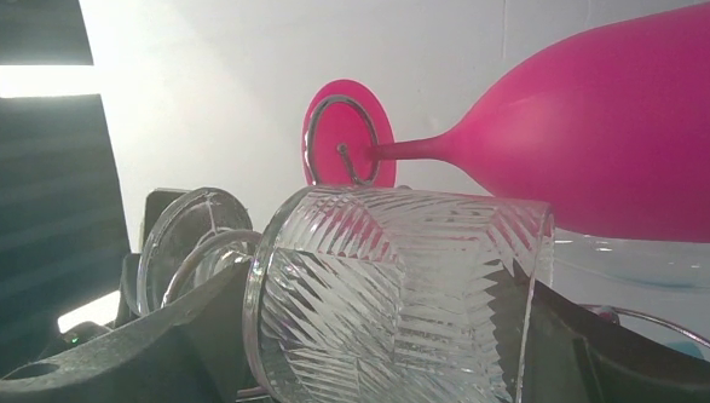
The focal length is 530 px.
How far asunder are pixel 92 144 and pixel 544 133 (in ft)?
6.980

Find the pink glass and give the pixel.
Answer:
(617, 140)

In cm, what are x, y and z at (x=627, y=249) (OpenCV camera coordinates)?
(28.7, 5.1, 53.7)

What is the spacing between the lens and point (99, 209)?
2070mm

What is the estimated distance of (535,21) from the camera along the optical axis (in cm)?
52.2

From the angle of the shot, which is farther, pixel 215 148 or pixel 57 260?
pixel 57 260

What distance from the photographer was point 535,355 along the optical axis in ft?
0.334

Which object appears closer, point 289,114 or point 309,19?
point 309,19

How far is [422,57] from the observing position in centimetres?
58.3

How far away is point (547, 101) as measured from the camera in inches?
6.93

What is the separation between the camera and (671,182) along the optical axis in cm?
15.0

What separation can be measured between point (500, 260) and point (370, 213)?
36 millimetres

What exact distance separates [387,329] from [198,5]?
2.215ft

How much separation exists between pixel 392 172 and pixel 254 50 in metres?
0.460

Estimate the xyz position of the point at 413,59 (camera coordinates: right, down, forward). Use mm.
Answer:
(66, -159, 589)

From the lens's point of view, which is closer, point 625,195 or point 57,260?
point 625,195

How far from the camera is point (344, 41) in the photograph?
0.620 meters

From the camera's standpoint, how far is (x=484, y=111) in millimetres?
205
